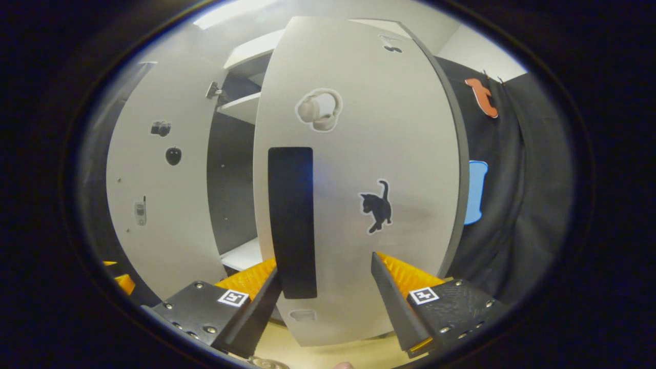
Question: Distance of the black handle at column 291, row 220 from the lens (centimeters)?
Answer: 11.1 cm

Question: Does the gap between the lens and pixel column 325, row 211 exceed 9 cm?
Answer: Yes

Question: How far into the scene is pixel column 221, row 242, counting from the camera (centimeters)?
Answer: 34.3 cm

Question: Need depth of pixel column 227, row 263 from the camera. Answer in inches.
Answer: 12.5 in

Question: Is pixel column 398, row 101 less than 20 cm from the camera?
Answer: Yes

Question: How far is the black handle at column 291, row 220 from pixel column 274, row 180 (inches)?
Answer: 1.3 in

